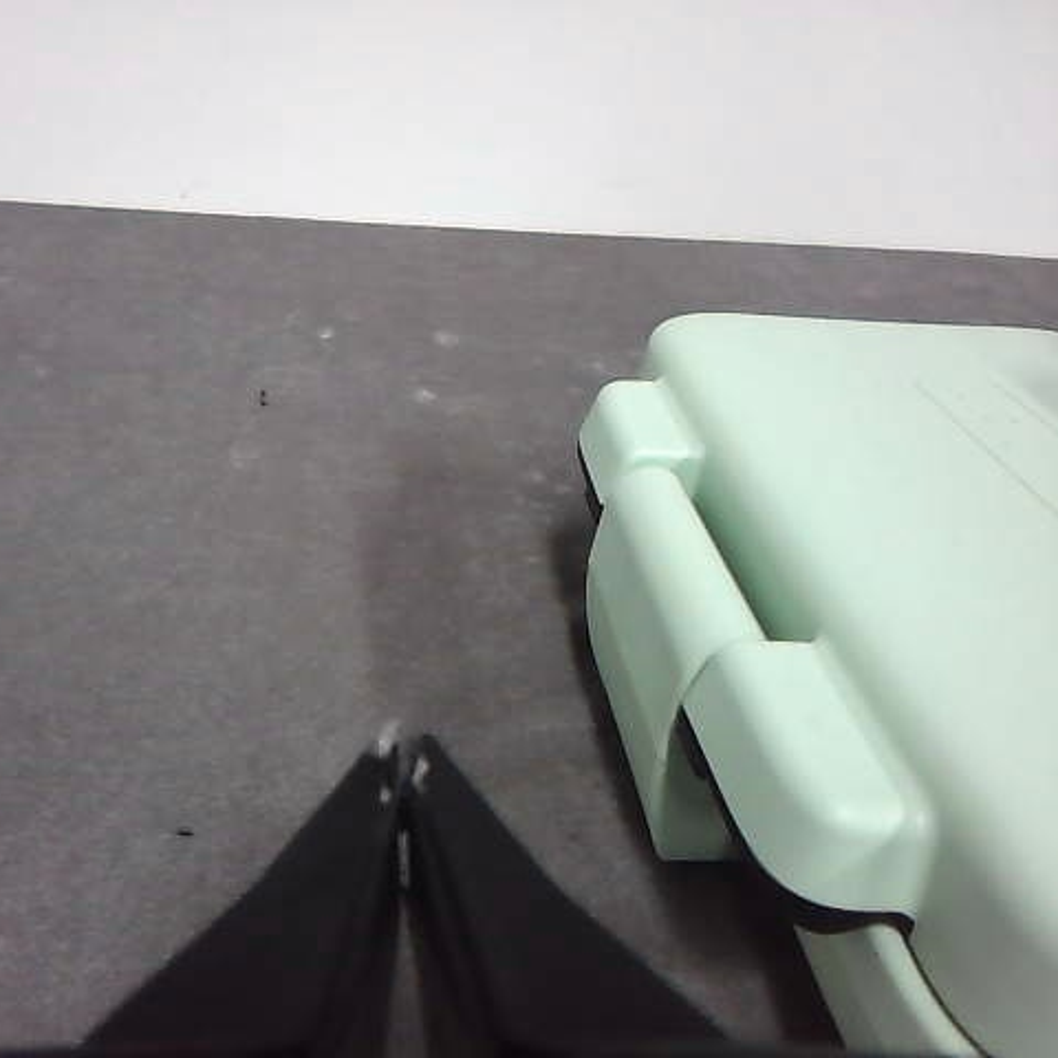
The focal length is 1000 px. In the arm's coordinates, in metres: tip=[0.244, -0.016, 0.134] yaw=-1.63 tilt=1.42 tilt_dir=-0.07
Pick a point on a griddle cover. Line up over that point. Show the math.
Griddle cover: at (884, 574)
Where the gripper would land: below the picture
Gap right in the picture ≈ 0.104 m
Gap up in the picture ≈ 0.090 m
Picture right, in the arm's axes = (cos(yaw), sin(yaw)) = (cos(-1.63), sin(-1.63)) = (-0.059, -0.998)
Picture up, in the arm's axes = (-sin(yaw), cos(yaw)) = (0.998, -0.059)
Move = gap right · picture right + gap up · picture up = 0.104 · (-0.059, -0.998) + 0.090 · (0.998, -0.059) = (0.084, -0.109) m
New position = tip + move = (0.244, -0.016) + (0.084, -0.109) = (0.328, -0.125) m
Distance to move = √(0.084² + (-0.109)²) = 0.138 m
Already lined up (within 0.02 m)? 0.138 ≥ 0.02, so no
